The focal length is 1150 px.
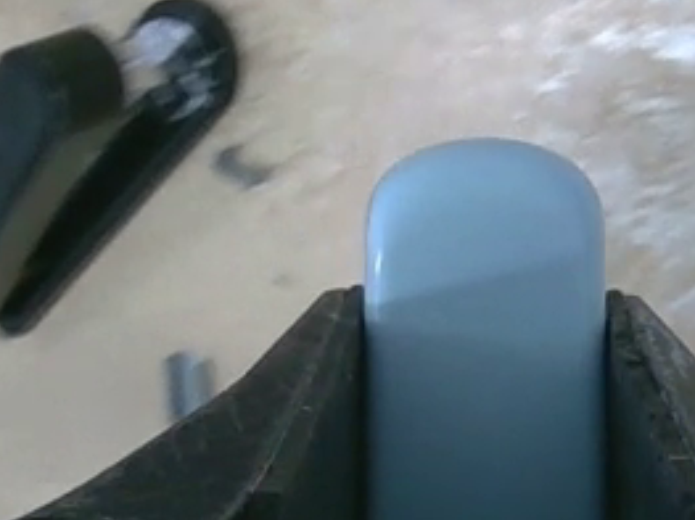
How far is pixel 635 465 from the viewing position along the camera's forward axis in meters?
0.112

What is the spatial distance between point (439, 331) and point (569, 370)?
15 millimetres

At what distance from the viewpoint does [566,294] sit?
0.417 ft

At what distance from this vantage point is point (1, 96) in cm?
29.8

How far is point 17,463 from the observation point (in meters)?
0.442

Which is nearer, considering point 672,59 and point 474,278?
point 474,278

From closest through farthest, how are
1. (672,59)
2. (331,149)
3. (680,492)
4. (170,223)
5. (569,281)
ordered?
(680,492) → (569,281) → (672,59) → (331,149) → (170,223)

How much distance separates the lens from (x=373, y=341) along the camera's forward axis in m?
0.130

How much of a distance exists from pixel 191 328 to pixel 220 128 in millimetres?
68

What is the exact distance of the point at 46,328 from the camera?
0.411 metres

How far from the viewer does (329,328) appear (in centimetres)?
12.6

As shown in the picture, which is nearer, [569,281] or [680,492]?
[680,492]

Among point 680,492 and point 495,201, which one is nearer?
point 680,492

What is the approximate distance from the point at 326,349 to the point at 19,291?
29.6cm

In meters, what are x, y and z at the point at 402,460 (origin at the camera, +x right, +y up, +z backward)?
(0.007, -0.022, -0.130)

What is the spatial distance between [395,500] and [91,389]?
0.290 meters

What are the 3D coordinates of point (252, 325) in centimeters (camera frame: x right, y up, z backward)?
(-2.7, -1.9, -35.4)

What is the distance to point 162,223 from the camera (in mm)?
363

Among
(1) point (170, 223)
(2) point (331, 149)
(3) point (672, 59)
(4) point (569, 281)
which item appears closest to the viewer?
(4) point (569, 281)

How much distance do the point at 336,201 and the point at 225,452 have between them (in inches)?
9.03

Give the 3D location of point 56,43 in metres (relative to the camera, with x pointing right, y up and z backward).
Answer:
(-0.072, 0.054, -0.295)

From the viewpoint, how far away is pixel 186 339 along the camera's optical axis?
0.372 meters

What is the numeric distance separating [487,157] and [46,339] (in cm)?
30.8
